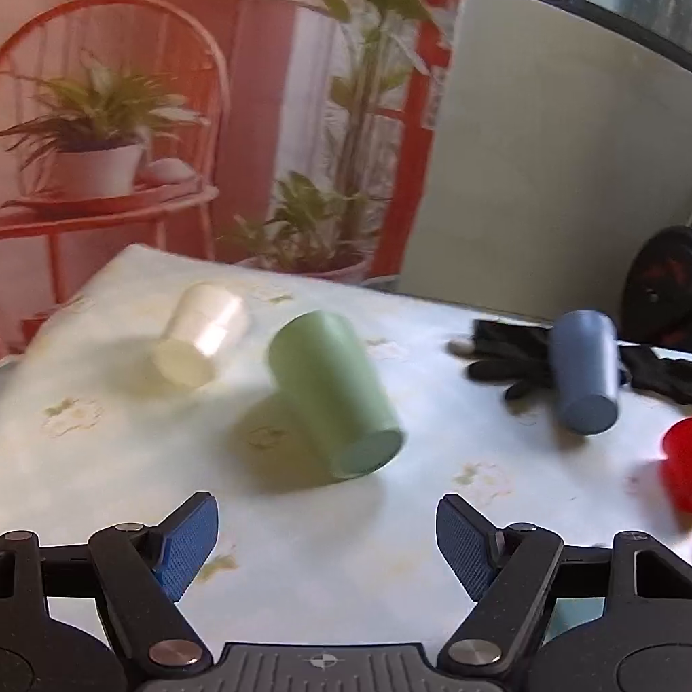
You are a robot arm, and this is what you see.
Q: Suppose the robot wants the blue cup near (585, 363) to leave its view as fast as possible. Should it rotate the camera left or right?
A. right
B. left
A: B. left
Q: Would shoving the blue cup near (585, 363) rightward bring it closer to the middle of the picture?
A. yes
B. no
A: B. no
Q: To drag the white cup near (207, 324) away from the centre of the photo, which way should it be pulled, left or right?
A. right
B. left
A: B. left
